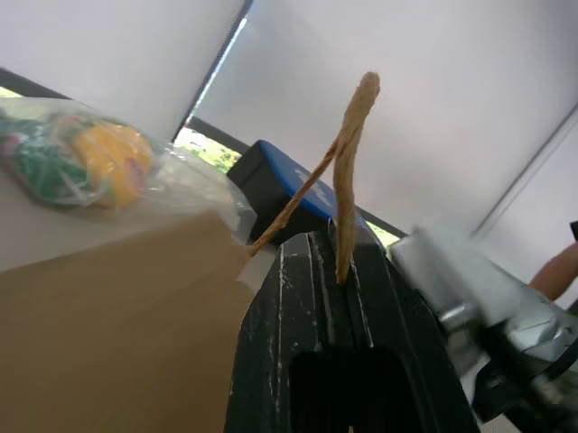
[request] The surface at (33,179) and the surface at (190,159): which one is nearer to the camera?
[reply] The closer one is the surface at (33,179).
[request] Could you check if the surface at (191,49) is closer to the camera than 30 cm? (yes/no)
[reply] No.
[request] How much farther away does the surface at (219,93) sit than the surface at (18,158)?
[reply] Looks like 45.8 cm.
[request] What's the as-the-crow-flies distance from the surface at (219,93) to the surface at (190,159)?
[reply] 36.5 cm
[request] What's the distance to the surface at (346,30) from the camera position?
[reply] Close to 82.0 cm.
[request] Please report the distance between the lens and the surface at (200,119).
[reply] The depth is 79.4 cm.
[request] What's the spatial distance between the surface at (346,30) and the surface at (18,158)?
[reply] I'd say 73.3 cm.
